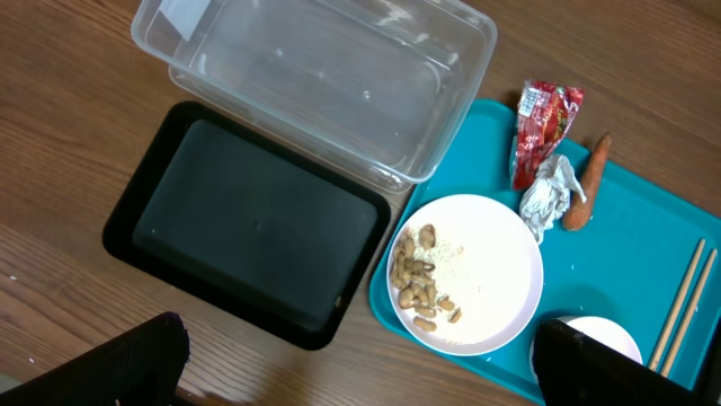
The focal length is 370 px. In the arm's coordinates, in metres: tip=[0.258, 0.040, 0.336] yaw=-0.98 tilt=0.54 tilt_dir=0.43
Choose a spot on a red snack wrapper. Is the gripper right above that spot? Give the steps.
Red snack wrapper: pixel (549, 105)
Spot straight below the gripper: (331, 253)
Error right in the image ≈ 0.249 m
Error up in the image ≈ 0.176 m
Image right, in the arm's axes = (cos(yaw), sin(yaw)) = (cos(-0.98), sin(-0.98)) = (0.557, -0.830)
Image up, in the arm's axes = (-sin(yaw), cos(yaw)) = (0.830, 0.557)
Move = error right · image right + error up · image up = 0.249 · (0.557, -0.830) + 0.176 · (0.830, 0.557) = (0.285, -0.109) m
New position = tip + move = (0.258, 0.040) + (0.285, -0.109) = (0.543, -0.069) m
Length of the move = √(0.285² + (-0.109)²) = 0.305 m
Lined up (within 0.02 m)? 0.305 ≥ 0.02, so no
